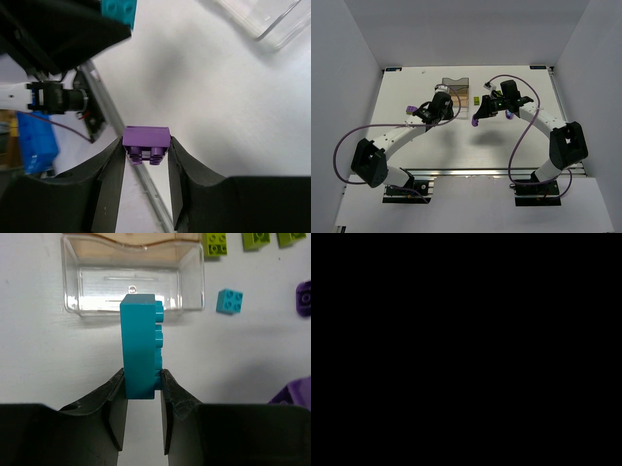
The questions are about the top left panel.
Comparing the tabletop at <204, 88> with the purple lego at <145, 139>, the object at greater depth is the tabletop.
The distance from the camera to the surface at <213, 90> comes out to 27.5 centimetres.
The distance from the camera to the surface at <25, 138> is 81.0 centimetres.
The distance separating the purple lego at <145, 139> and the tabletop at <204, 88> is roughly 18.8 centimetres.
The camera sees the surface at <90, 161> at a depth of 9.4 centimetres.
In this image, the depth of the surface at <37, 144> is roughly 74.1 centimetres.
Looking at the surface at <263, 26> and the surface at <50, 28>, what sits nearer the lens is the surface at <50, 28>.
